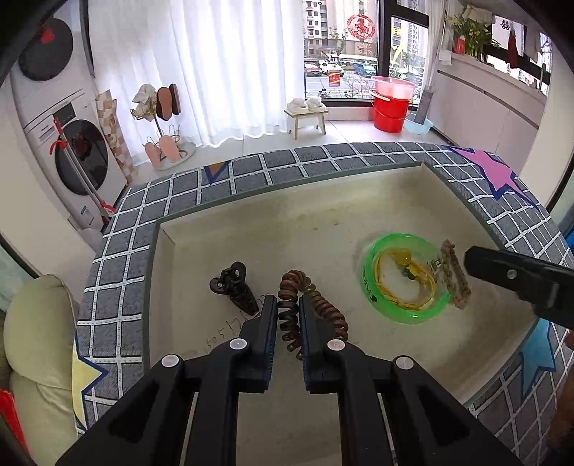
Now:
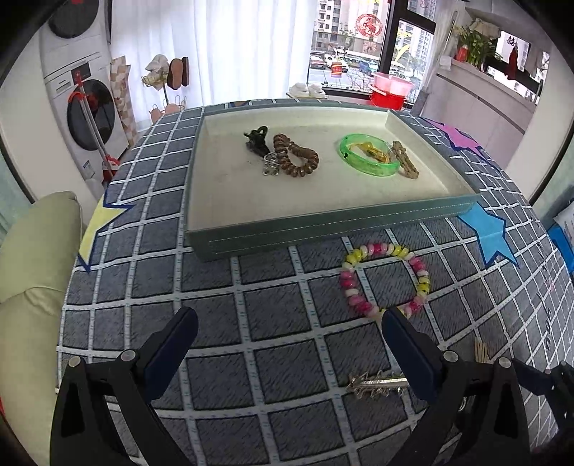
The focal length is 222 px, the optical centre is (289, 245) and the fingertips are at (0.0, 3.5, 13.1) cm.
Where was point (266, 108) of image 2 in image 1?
[250, 197]
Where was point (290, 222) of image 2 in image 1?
out of view
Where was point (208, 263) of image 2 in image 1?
out of view
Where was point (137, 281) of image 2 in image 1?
out of view
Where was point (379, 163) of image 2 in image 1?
[423, 304]
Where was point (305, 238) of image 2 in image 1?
out of view
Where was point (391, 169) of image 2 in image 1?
[440, 306]
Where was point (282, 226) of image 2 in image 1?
out of view
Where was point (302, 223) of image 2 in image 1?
out of view
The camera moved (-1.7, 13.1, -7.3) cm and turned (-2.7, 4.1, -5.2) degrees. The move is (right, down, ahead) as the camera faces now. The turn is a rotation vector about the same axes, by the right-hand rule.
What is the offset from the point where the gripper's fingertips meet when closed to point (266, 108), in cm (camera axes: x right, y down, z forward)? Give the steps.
Same point in image 1: (250, 197)
Lens distortion: too large to triangulate
Depth by eye ≈ 25.7 cm
Right of the camera ≈ -3.1 cm
Down from the camera ≈ -18.5 cm
From the fingertips = (right, down, depth) - fingertips = (-3.1, -18.5, 25.7) - (0.0, 3.5, 13.1) = (-3.1, -22.0, 12.6) cm
Would the fingertips close on that exact spot? no
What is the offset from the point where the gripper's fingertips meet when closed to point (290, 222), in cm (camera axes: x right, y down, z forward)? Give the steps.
Same point in image 1: out of view, so can't triangulate
Depth by eye ≈ 13.8 cm
Right of the camera = (x - centre x) · depth / focal length = (290 - 289) · 13.8 / 222 = 0.1 cm
Down from the camera = (y - centre y) · depth / focal length = (222 - 245) · 13.8 / 222 = -1.4 cm
From the fingertips = (right, down, depth) - fingertips = (0.1, -1.4, 13.8) - (0.0, 3.5, 13.1) = (0.1, -4.9, 0.7) cm
Would the fingertips close on that exact spot? no
